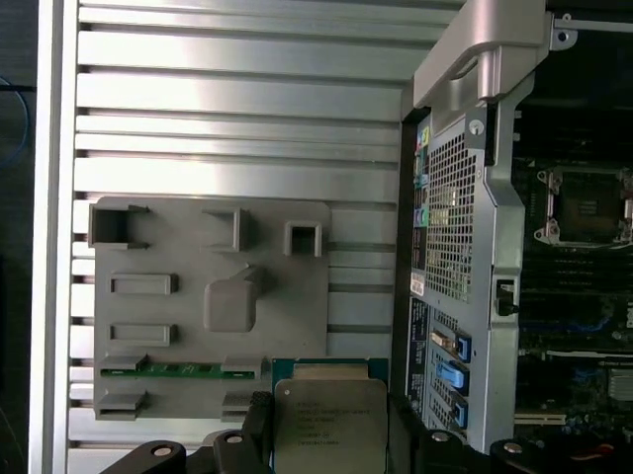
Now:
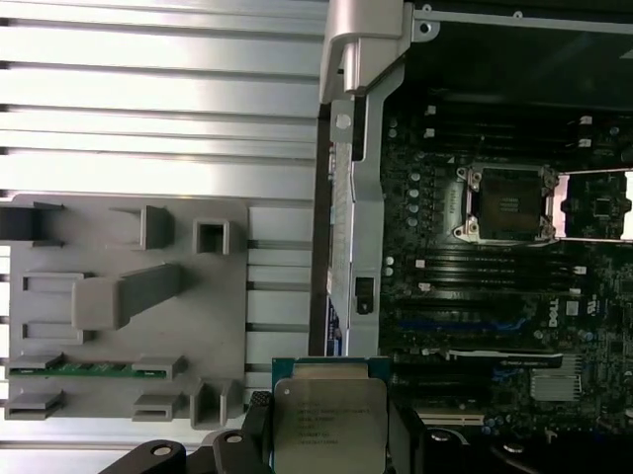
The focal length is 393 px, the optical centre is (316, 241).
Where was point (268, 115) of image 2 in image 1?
[349, 118]
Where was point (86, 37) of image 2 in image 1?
[170, 41]
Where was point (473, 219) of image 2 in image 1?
[554, 222]
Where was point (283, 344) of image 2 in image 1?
[361, 344]
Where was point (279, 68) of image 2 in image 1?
[360, 72]
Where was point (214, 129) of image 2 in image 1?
[296, 133]
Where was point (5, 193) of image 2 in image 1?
[86, 195]
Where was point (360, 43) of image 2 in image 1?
[501, 52]
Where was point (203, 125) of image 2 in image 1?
[285, 129]
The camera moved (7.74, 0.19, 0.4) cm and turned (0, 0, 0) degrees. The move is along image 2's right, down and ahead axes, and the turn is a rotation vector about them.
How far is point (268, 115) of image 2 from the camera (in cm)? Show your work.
Same point in image 1: (349, 118)
Lens distortion: small
With the camera's turn undone = (349, 118) rotated by (0, 0, 0) degrees = (349, 118)
Parallax in x = 349 - 268 = 81 px
Pixels from centre = 349 - 316 = 33 px
Depth = (focal length * move right - pixels from centre * move ahead) / parallax = (393 * 7.74 - 33 * 0.4) / 81 = (3041.82 - 13.2) / 81 = 3028.62 / 81 = 37.4 cm
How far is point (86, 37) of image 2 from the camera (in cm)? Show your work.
Same point in image 1: (170, 41)
Lens distortion: small
With the camera's turn undone = (170, 41) rotated by (0, 0, 0) degrees = (170, 41)
Parallax in x = 170 - 86 = 84 px
Pixels from centre = 170 - 316 = -146 px
Depth = (focal length * move right - pixels from centre * move ahead) / parallax = (393 * 7.74 - (-146) * 0.4) / 84 = (3041.82 - (-58.4)) / 84 = 3100.22 / 84 = 36.9 cm
